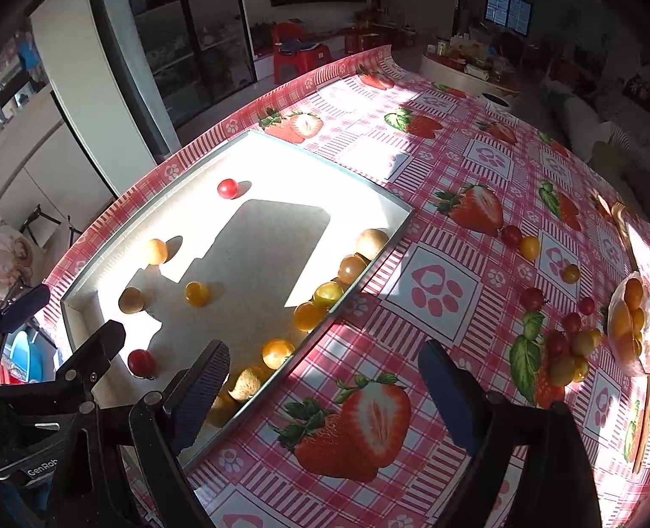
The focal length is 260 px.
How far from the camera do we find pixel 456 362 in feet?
0.540

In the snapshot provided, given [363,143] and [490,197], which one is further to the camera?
[363,143]

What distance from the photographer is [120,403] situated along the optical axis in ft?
0.470

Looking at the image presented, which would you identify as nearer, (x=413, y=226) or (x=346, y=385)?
(x=346, y=385)

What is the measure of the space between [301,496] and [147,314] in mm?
188

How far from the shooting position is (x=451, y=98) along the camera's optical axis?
0.394 m

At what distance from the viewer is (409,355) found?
170 millimetres

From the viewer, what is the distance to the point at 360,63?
388 mm

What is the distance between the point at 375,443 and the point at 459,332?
102mm

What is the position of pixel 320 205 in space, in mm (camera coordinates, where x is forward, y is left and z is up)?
(238, 4, 54)

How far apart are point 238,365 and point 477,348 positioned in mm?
178

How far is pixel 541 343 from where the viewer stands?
0.162 m

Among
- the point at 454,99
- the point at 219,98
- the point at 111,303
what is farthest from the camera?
the point at 219,98

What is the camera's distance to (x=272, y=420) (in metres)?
0.150

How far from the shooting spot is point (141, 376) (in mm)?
147

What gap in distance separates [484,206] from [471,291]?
10.9cm

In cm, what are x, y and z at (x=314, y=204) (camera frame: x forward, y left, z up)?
(24.0, 1.0, 5.6)

